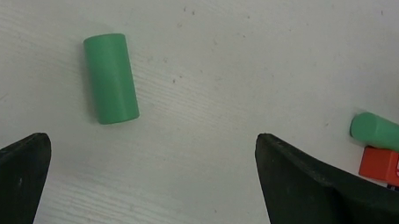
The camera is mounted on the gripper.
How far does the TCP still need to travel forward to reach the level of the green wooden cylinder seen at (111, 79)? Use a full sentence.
The gripper's remaining advance to be level with the green wooden cylinder seen at (111, 79) is 0.084 m.
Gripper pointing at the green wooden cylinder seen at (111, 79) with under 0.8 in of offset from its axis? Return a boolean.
false
